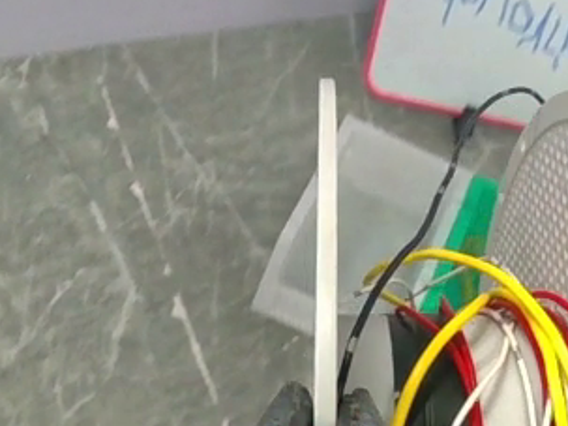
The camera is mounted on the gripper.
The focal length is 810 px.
Report the depth value at the point at 49,15. Tell me briefly. Answer: Estimated at 766 mm.
Which of these two is further from the camera: the point at 518,12, the point at 124,346? Answer in a sentence. Answer: The point at 518,12 sits farther back.
Please tell me the depth of the point at 152,250 as seen from the camera. Tell me briefly. Answer: 694 mm or so.
